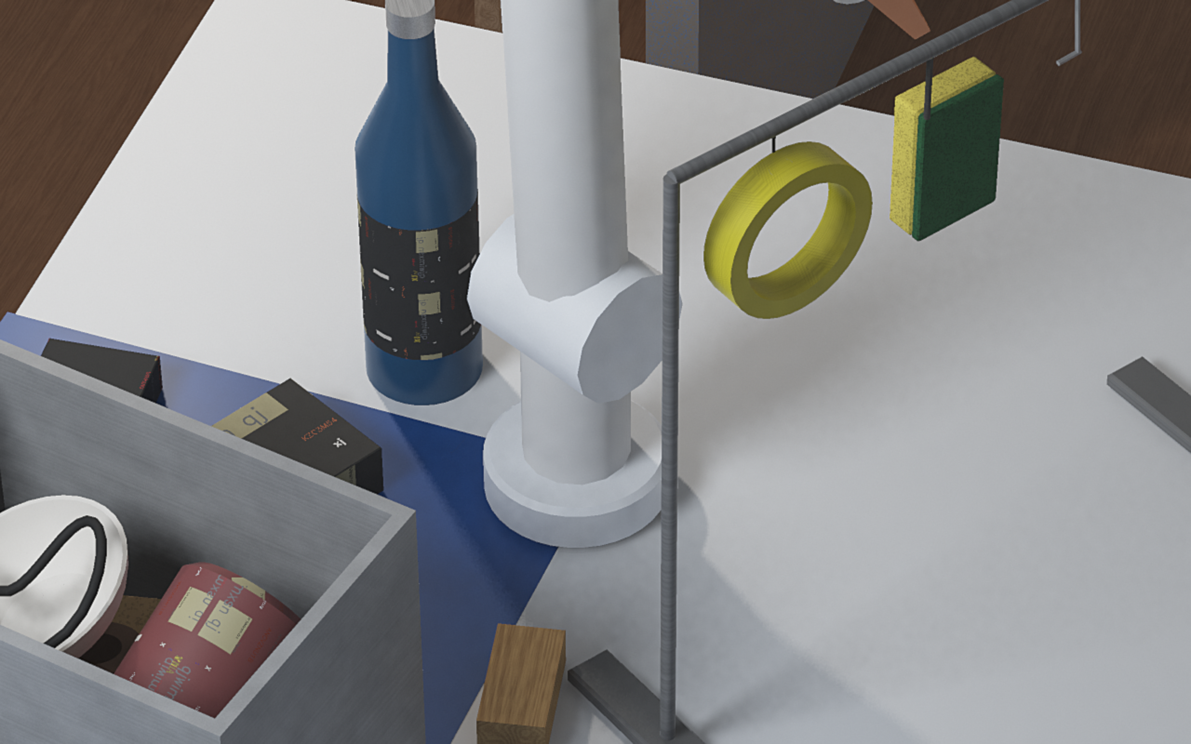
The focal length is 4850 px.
Let me check the distance from the block @ x=521, y=685 to pixel x=1128, y=272. [metres] Answer: 0.56
What distance is the block @ x=521, y=685 from the camera at? [metres] Answer: 2.90
I'd like the distance from the camera to pixel x=398, y=571. [metres] Answer: 2.74
